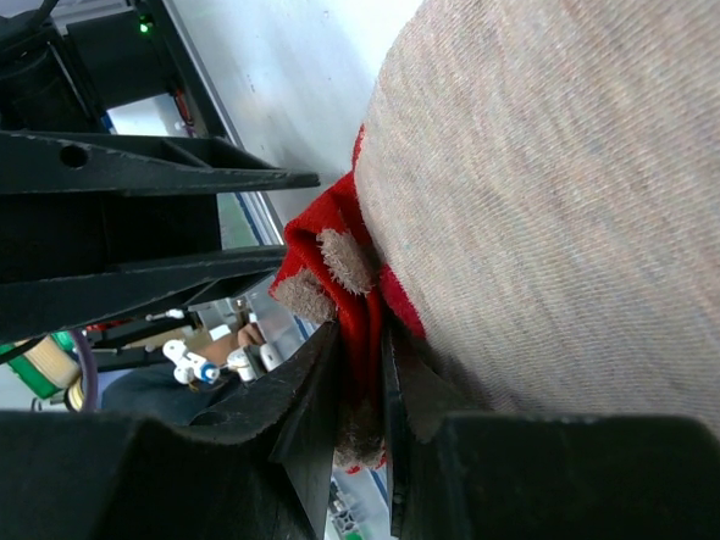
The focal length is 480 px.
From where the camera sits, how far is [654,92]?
50 mm

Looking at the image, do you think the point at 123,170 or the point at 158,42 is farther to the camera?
the point at 158,42

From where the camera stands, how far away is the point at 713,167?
48 mm

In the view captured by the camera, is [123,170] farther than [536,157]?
Yes

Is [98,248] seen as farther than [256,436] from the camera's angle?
Yes

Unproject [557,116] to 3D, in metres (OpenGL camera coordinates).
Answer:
(0.026, 0.020, -0.062)

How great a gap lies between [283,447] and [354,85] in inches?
3.86

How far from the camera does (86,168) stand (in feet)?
0.546

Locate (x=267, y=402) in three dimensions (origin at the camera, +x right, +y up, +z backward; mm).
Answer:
(-16, -23, -83)

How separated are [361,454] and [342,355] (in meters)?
0.028

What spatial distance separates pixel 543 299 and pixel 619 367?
16mm

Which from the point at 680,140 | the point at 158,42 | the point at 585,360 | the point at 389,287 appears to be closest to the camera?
the point at 680,140

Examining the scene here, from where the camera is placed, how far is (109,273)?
173 millimetres

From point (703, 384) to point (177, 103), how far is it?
1.382ft

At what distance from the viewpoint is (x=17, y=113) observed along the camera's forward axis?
12.81 inches

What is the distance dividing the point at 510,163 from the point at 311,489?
0.075m

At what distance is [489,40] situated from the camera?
6.8cm

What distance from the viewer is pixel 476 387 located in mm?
105

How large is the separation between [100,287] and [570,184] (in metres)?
0.163

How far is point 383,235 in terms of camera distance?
11.6 centimetres

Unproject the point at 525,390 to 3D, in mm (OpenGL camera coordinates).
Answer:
(32, -23, -90)

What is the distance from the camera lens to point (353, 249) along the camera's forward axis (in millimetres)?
125

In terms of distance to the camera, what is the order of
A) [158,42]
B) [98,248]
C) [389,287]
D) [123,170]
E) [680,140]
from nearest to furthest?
[680,140] → [389,287] → [123,170] → [98,248] → [158,42]
